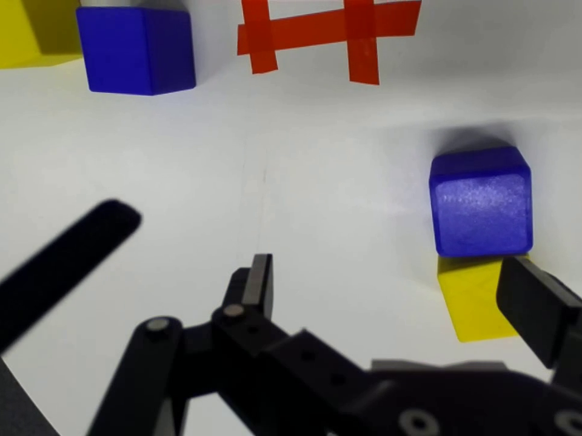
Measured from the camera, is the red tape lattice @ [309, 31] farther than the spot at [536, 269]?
Yes
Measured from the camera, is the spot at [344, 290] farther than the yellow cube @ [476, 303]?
Yes
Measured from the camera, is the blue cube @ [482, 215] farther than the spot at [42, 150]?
No
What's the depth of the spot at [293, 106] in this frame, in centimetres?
About 28.4 centimetres from the camera.
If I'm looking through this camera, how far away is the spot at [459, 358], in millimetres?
The camera is 311 millimetres from the spot at [459, 358].
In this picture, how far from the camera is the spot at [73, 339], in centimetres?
That's 46.8 centimetres.
